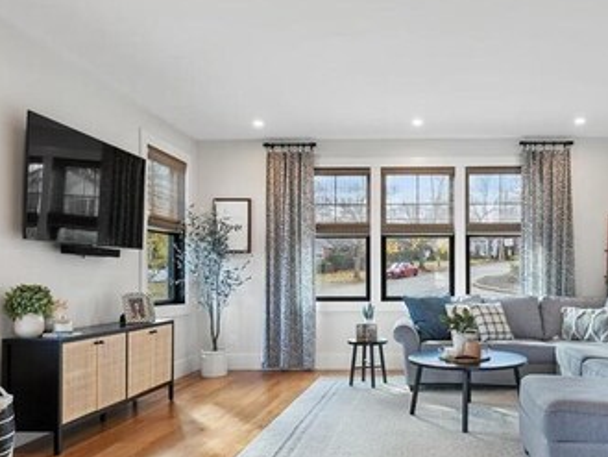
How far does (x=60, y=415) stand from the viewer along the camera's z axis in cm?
377

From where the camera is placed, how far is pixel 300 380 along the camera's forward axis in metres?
5.95

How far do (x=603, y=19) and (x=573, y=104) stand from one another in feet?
5.98

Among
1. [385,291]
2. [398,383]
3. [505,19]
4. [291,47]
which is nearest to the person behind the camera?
[505,19]

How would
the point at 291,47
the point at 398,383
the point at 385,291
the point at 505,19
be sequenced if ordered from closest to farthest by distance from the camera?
the point at 505,19 < the point at 291,47 < the point at 398,383 < the point at 385,291

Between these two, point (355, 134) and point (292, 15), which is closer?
point (292, 15)

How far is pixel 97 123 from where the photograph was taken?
5.12 meters

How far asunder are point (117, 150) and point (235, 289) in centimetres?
238

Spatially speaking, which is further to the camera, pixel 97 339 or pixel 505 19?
pixel 97 339

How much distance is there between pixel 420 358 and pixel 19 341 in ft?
8.74

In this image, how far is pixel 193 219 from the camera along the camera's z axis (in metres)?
6.73

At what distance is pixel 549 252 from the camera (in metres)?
6.07

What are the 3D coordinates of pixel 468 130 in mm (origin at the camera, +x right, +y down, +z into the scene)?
(1784, -1060, 6133)

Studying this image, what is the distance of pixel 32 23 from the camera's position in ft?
13.4

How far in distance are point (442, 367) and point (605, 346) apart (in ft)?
5.73

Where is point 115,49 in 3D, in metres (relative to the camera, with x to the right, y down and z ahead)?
(-1.26, -1.23, 4.42)

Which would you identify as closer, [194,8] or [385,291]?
[194,8]

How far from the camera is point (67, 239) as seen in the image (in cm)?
435

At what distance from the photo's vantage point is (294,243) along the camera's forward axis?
21.8ft

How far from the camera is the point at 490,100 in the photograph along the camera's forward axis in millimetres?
5048

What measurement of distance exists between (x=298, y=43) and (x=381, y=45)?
56 centimetres

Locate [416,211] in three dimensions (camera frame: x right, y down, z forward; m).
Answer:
(1.32, -0.19, 6.65)

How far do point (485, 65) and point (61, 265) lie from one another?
11.2 feet
